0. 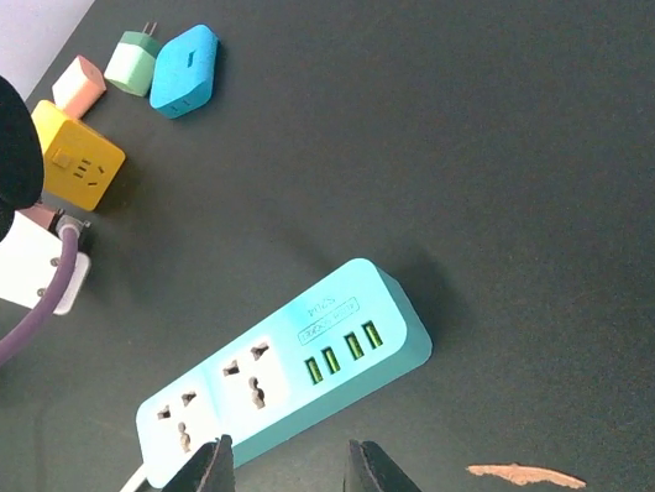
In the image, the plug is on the left.
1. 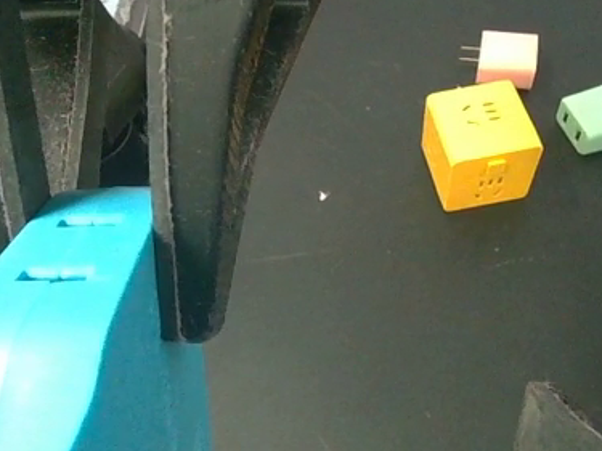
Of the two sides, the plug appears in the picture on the right.
